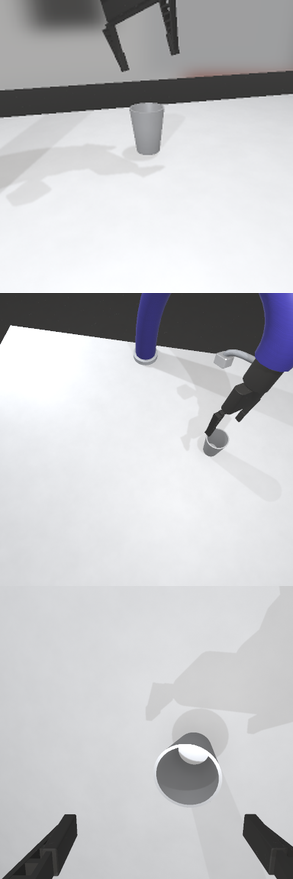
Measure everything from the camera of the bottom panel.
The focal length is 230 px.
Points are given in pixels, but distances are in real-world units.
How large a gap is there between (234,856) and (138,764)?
0.613 feet

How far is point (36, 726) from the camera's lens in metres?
0.36

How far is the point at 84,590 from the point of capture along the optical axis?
0.29 meters

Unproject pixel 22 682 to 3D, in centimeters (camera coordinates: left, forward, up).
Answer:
(19.1, 34.9, 7.7)

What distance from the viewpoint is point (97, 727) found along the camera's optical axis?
0.33 meters

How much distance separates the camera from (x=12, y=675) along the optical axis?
1.152ft

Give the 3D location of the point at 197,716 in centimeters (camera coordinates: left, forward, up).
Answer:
(-6.5, 28.7, 2.0)

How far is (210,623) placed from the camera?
0.26 m

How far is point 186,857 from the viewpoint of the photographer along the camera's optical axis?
1.116 ft

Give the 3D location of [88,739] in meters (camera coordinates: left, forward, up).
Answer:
(0.087, 0.340, -0.011)

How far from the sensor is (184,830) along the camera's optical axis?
330 millimetres

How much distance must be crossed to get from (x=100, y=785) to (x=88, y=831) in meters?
0.09

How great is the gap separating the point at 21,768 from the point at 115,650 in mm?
261

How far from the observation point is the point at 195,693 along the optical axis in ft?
0.92

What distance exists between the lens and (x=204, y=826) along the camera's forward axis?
1.049ft

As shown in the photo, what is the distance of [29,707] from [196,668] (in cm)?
26.0
